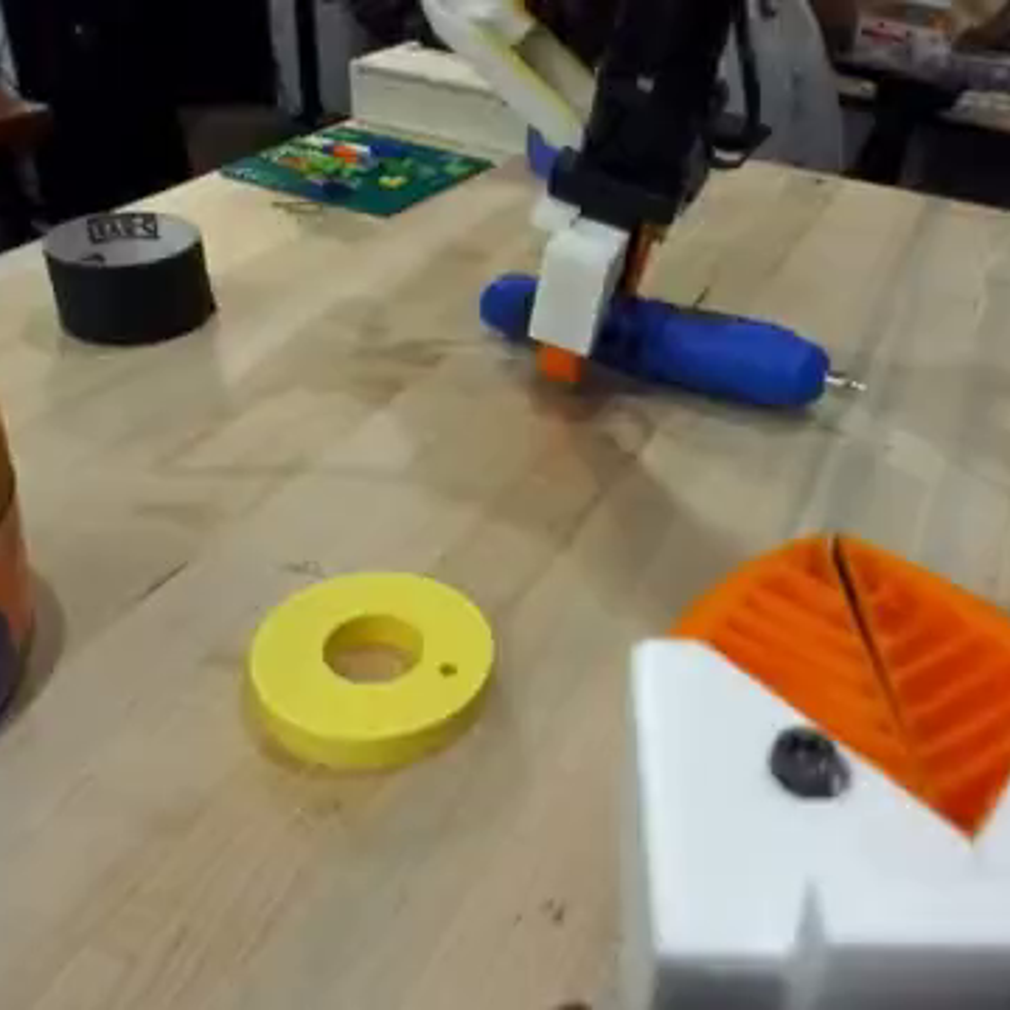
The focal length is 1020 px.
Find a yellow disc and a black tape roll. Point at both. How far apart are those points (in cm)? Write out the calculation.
Yellow disc: at (346, 725), depth: about 34.5 cm
Black tape roll: at (127, 256), depth: about 57.3 cm
Offset across the image: about 27.8 cm
Depth offset = 57.3 - 34.5 = 22.8 cm
Total distance = sqrt(offset across the image^2 + depth offset^2) = sqrt(27.8^2 + 22.8^2) = 36.0 cm
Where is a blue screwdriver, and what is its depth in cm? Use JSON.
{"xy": [739, 360], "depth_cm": 55.1}
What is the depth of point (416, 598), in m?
0.399
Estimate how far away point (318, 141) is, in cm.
87.6
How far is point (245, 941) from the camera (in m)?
0.296
